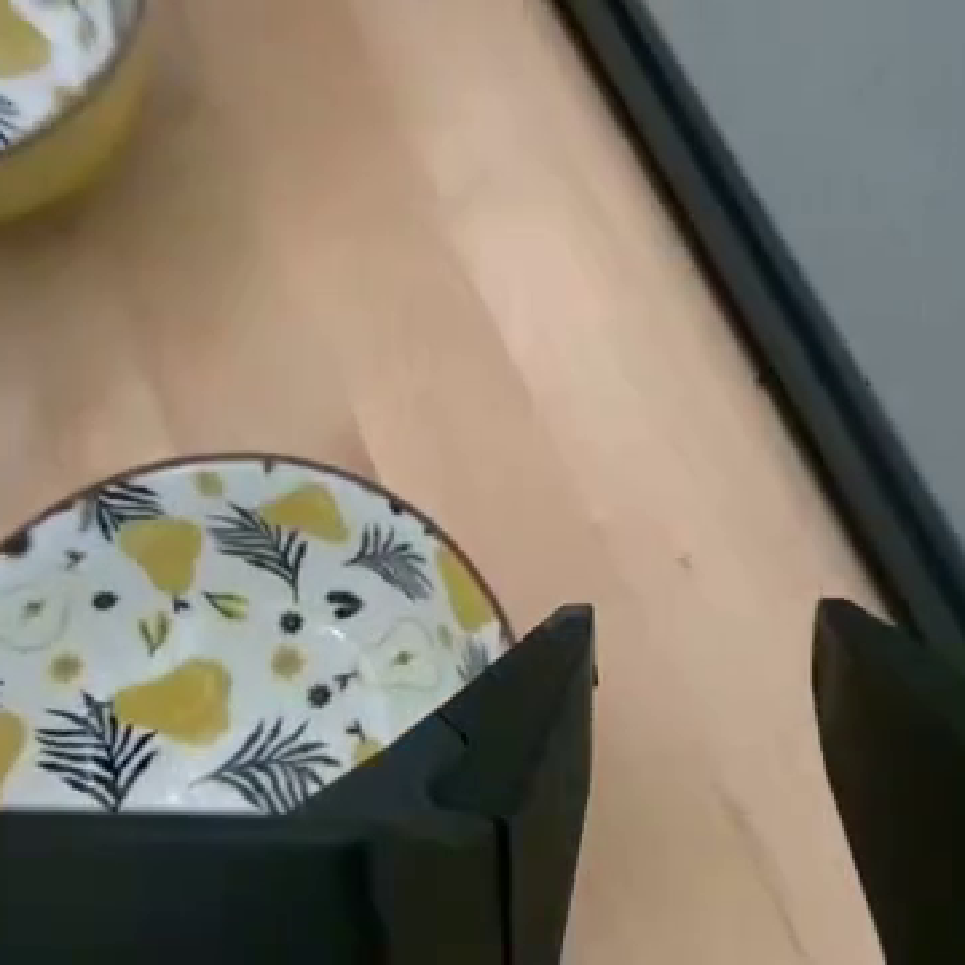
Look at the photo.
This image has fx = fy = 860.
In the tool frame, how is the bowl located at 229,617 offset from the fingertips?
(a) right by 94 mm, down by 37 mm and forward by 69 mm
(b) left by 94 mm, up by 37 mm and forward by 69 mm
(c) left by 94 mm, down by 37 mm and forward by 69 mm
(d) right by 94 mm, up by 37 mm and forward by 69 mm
(c) left by 94 mm, down by 37 mm and forward by 69 mm
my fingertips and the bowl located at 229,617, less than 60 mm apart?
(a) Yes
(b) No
(b) No
